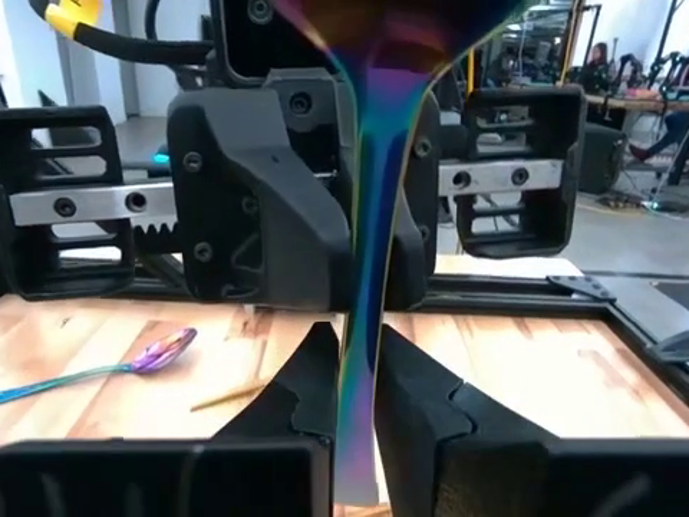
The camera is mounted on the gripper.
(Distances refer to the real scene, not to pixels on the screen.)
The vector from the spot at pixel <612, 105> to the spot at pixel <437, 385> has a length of 4.831 m.
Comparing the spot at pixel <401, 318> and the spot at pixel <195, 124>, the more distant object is the spot at pixel <401, 318>.
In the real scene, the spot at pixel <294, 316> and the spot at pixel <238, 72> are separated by 0.409 m, point to point.
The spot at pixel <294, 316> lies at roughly 0.543 m from the camera.
